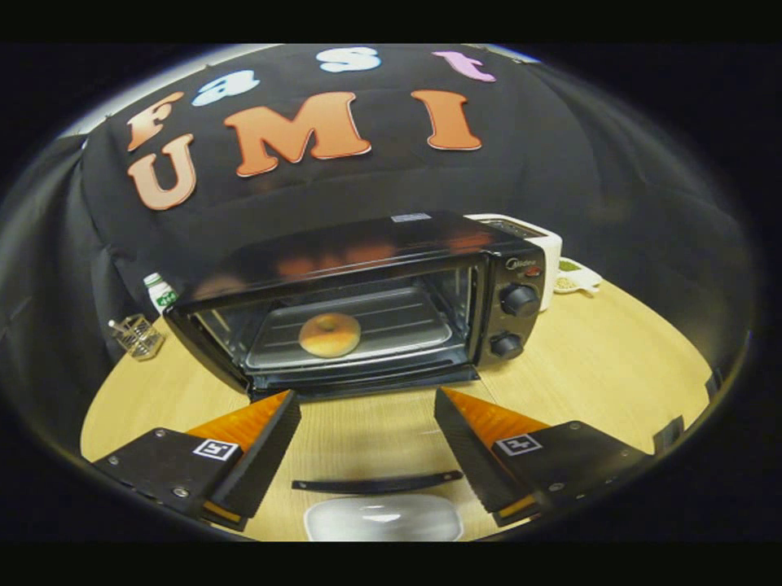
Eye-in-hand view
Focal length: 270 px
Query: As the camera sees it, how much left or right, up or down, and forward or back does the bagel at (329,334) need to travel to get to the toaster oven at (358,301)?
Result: right by 1.2 inches / up by 1.6 inches / forward by 4.4 inches
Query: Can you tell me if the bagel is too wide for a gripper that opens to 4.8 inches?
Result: no
